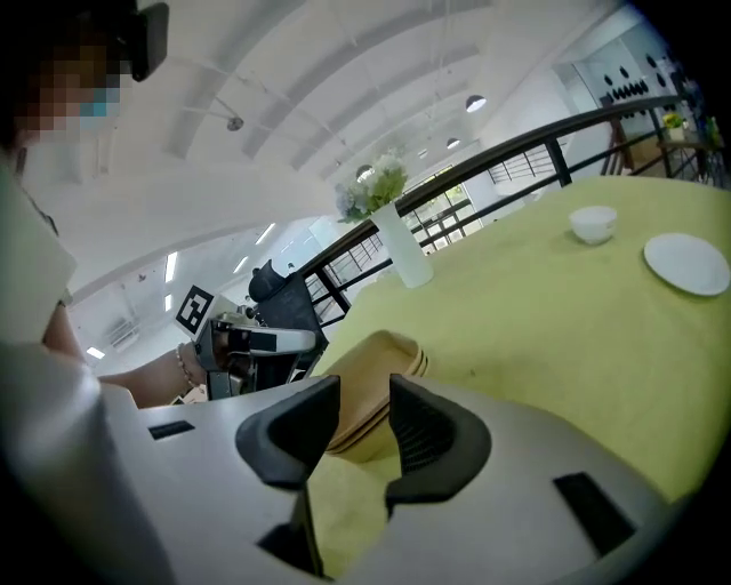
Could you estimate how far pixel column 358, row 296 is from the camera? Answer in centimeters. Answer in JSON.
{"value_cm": 72}
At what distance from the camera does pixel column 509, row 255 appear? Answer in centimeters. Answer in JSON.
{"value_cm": 32}
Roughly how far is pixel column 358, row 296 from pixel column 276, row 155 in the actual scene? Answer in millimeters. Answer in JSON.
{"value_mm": 4114}
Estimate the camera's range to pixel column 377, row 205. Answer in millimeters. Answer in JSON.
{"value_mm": 408}
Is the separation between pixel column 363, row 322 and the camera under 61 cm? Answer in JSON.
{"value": true}
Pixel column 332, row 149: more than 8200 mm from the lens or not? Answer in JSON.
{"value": false}
